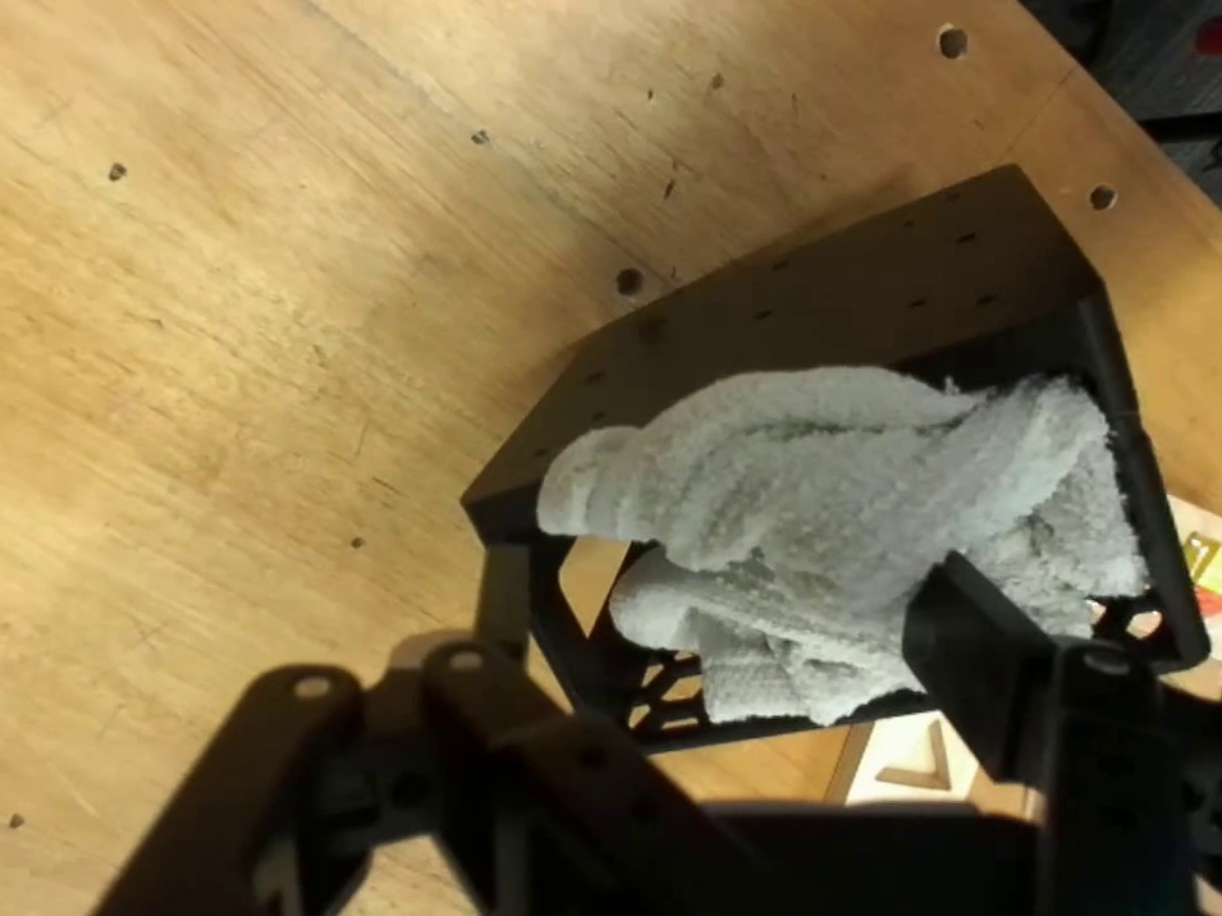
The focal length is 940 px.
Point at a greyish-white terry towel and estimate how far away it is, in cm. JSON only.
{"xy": [809, 481], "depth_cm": 15.4}
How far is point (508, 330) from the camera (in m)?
0.325
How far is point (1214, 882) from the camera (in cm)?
11.6
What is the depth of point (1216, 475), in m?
0.379
